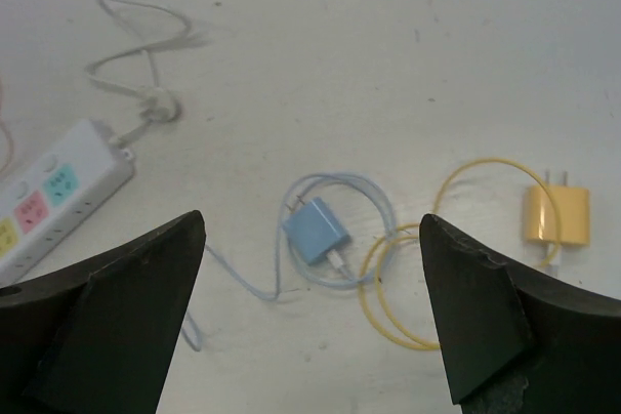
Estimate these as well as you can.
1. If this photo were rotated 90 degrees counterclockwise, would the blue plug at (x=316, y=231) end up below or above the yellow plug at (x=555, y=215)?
below
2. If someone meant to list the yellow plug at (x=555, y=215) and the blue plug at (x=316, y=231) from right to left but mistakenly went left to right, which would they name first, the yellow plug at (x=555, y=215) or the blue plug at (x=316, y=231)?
the blue plug
